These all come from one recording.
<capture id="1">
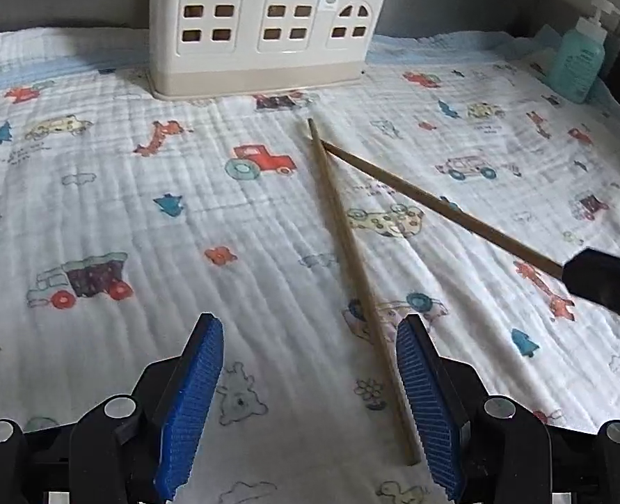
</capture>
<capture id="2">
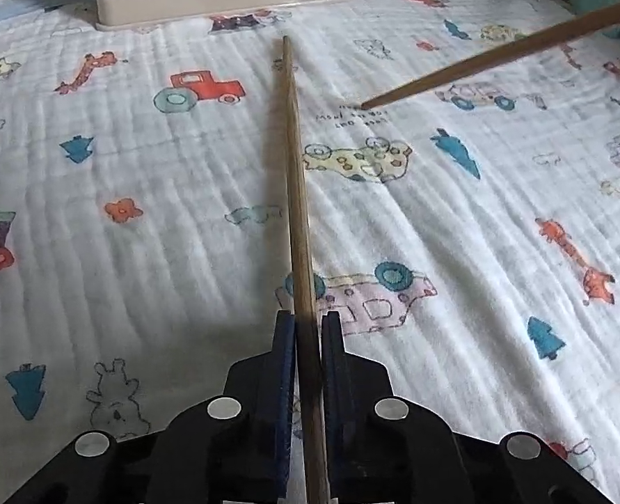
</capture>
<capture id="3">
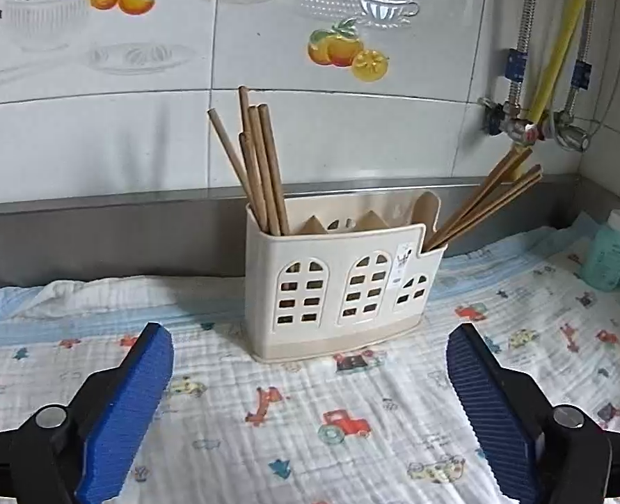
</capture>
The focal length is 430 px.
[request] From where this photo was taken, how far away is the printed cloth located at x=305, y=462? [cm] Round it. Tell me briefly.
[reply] About 31 cm.
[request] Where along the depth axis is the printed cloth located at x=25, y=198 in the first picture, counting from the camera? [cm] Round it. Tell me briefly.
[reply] About 21 cm from the camera.
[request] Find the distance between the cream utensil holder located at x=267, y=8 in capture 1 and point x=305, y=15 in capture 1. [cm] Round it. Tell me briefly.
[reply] Roughly 3 cm.
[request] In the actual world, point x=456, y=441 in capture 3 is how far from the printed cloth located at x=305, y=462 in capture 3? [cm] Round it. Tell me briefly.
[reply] Roughly 13 cm.
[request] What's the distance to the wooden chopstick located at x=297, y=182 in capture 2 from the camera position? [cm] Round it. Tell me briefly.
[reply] Close to 16 cm.
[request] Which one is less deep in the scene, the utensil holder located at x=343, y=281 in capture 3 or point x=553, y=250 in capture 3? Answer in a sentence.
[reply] The utensil holder located at x=343, y=281 in capture 3 sits closer.
